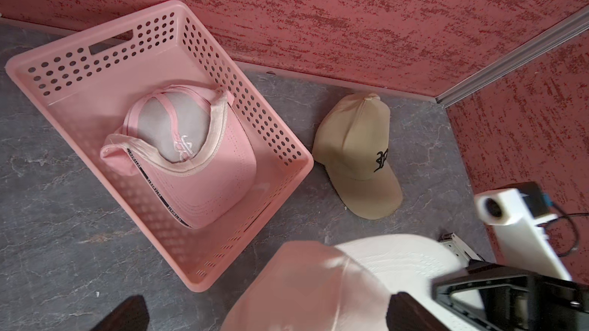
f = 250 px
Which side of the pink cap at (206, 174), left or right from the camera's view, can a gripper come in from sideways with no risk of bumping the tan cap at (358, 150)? left
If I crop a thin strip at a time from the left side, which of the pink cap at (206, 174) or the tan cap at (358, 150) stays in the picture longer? the tan cap
